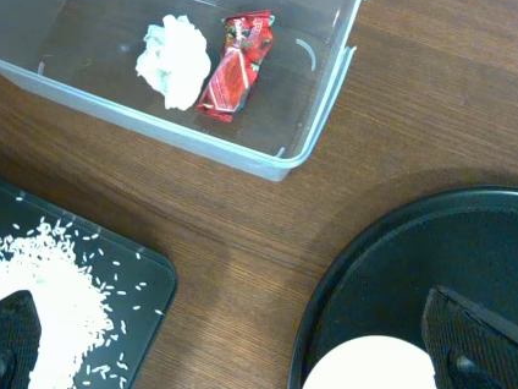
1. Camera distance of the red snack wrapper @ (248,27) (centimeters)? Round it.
39 cm.
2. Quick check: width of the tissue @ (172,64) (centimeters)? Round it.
7 cm.
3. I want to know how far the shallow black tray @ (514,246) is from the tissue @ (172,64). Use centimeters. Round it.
35 cm.
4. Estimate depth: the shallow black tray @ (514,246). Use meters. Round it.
0.35 m.
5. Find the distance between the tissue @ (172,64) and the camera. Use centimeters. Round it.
37 cm.
